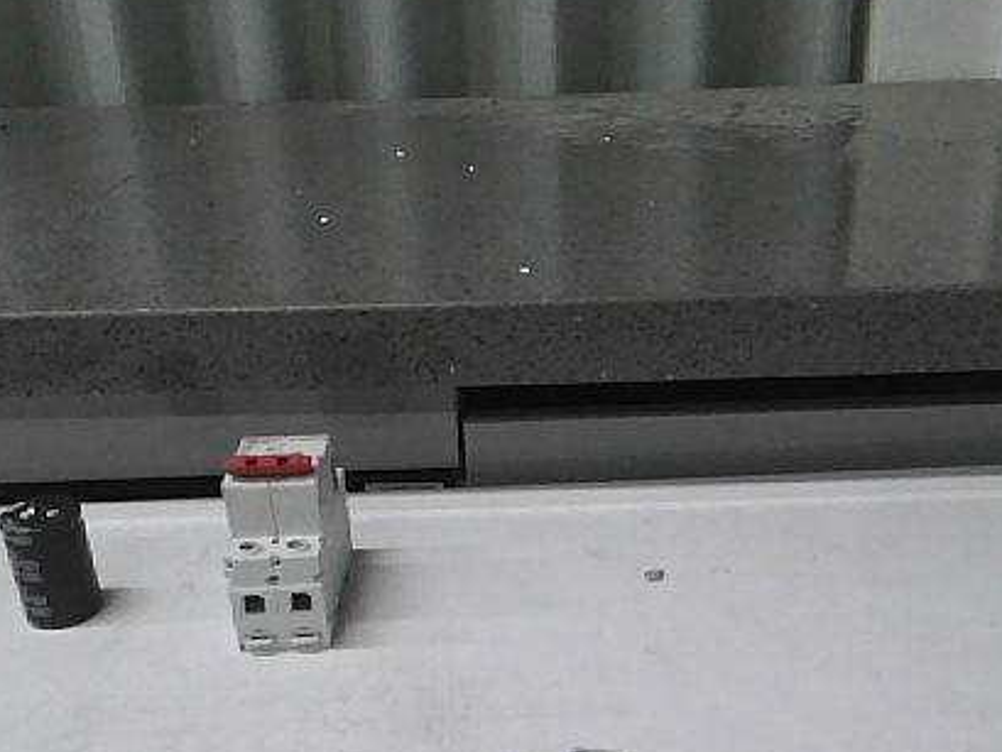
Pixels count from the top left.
> Estimate the physical length of the short black cylinder from the picture. Give it in cm. Number only.
5.3
> How much distance separates the camera from the short black cylinder in cm? Number only.
47.2
